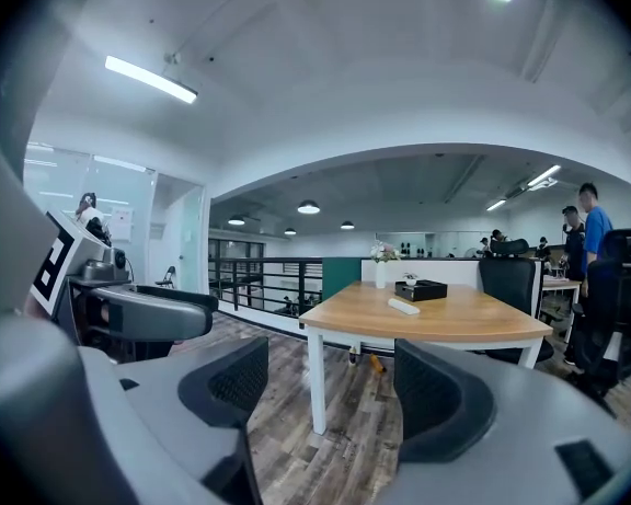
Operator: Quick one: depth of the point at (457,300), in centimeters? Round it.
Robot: Roughly 71cm
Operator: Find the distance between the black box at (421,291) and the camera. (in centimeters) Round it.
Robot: Roughly 78cm
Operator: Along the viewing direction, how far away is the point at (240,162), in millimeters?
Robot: Roughly 2562mm
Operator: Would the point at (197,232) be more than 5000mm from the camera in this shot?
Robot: No
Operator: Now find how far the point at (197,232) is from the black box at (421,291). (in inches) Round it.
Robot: Roughly 132in
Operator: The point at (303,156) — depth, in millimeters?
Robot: Roughly 1956mm
